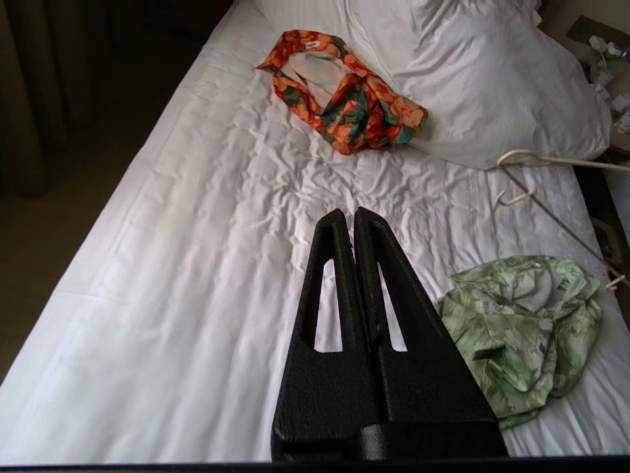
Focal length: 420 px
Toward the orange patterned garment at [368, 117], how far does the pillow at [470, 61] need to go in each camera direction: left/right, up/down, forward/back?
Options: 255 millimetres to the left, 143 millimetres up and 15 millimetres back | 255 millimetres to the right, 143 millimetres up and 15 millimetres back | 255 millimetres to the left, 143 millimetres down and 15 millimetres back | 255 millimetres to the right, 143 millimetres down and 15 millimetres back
255 millimetres to the left, 143 millimetres down and 15 millimetres back

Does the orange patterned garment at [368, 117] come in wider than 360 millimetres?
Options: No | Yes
No

